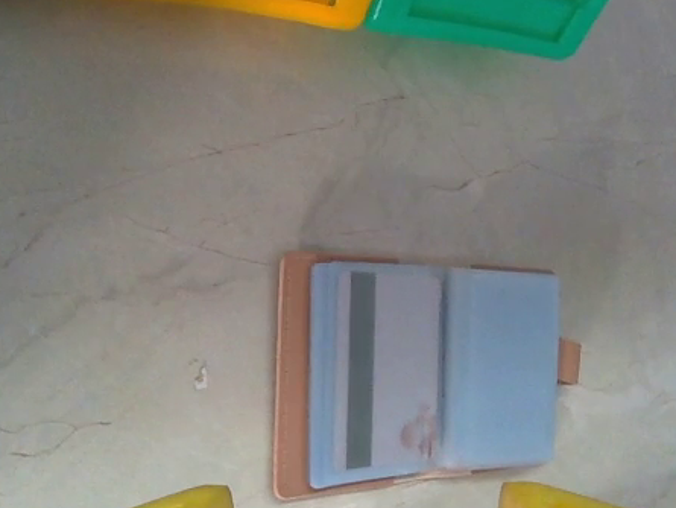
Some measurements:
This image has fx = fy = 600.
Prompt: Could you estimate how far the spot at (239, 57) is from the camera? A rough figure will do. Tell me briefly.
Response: The range from the camera to the spot at (239, 57) is 26 cm.

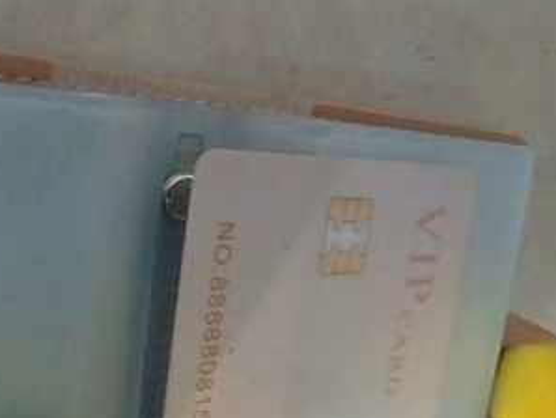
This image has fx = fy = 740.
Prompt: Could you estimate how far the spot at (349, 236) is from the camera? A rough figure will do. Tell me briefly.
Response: The range from the camera to the spot at (349, 236) is 11 cm.

